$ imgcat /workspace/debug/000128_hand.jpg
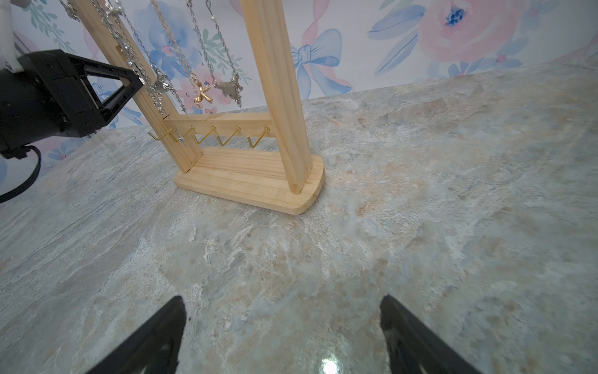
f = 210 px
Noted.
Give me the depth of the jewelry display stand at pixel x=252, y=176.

30.1cm.

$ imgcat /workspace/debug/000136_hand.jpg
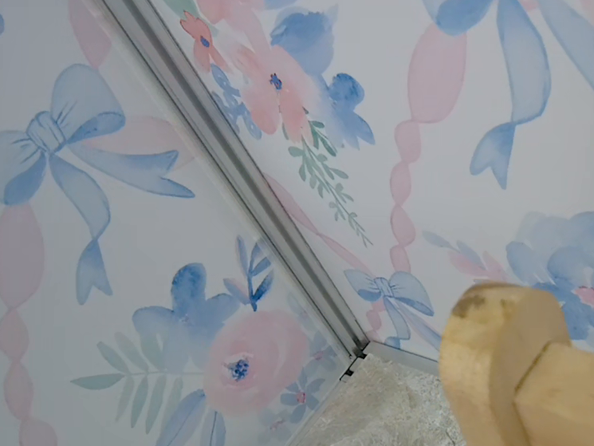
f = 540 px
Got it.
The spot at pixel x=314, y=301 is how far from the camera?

73.2cm.

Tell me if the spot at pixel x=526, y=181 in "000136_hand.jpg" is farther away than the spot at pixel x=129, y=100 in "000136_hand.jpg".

No.

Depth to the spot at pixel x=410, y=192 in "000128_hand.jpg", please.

24.9cm.

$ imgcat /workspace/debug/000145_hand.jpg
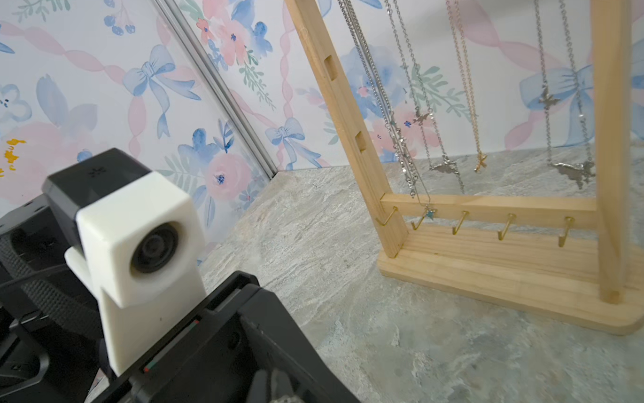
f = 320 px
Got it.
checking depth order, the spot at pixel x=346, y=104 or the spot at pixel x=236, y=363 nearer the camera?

The spot at pixel x=236, y=363.

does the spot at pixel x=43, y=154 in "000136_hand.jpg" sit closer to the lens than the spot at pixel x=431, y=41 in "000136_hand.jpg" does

No.

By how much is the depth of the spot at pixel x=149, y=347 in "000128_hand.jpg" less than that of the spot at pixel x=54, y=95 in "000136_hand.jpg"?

50.8cm.

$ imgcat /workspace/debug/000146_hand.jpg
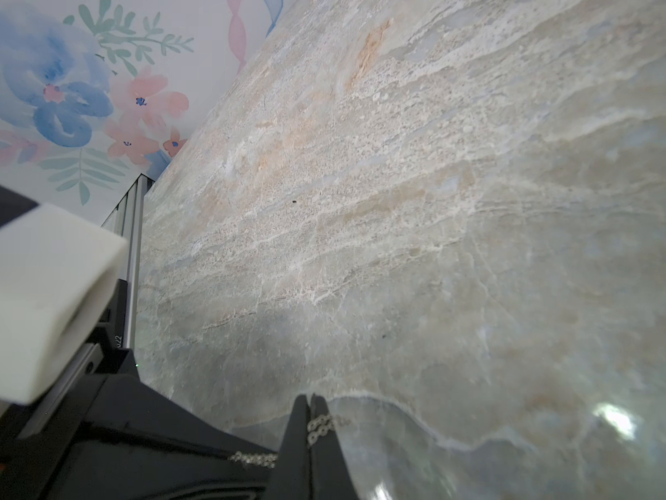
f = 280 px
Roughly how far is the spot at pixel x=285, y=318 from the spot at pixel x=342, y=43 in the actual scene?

21.7cm.

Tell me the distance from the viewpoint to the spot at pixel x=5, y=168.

37.0cm.

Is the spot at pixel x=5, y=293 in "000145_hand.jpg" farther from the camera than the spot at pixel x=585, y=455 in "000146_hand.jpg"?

Yes.

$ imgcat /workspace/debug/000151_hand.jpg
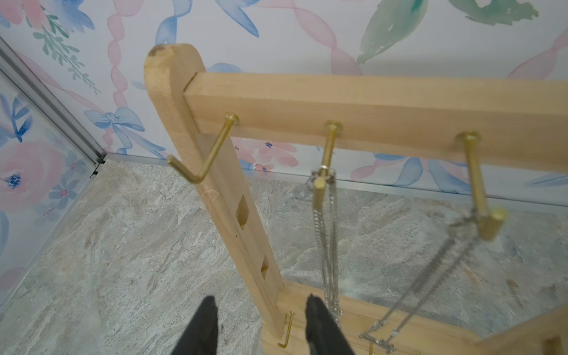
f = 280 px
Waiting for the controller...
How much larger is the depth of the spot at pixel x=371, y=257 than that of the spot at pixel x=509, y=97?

34.2cm.

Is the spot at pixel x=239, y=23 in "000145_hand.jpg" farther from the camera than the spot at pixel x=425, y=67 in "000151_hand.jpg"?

Yes.

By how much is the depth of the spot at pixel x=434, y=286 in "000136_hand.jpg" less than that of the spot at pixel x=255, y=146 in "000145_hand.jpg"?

36.1cm.

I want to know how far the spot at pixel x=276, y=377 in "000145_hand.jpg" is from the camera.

8.6cm.

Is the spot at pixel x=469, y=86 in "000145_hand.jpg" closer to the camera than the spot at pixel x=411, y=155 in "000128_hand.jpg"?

No.

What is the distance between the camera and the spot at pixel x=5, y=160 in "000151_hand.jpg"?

48.6cm.

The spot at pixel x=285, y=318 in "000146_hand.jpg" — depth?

16.1cm.

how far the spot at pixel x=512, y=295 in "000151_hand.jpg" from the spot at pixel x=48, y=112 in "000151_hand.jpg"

81.0cm.

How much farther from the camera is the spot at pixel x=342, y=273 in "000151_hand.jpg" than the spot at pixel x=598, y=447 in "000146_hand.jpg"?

33.7cm.

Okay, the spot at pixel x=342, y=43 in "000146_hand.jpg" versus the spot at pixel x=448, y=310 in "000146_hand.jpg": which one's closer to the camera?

The spot at pixel x=448, y=310 in "000146_hand.jpg".

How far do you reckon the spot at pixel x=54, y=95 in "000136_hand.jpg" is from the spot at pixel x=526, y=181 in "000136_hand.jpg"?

43.2cm.

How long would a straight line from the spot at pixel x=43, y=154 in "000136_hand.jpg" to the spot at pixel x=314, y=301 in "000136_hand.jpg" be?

32.8cm.

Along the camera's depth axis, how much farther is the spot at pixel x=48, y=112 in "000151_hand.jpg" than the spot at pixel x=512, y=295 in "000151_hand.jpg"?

14.6cm.

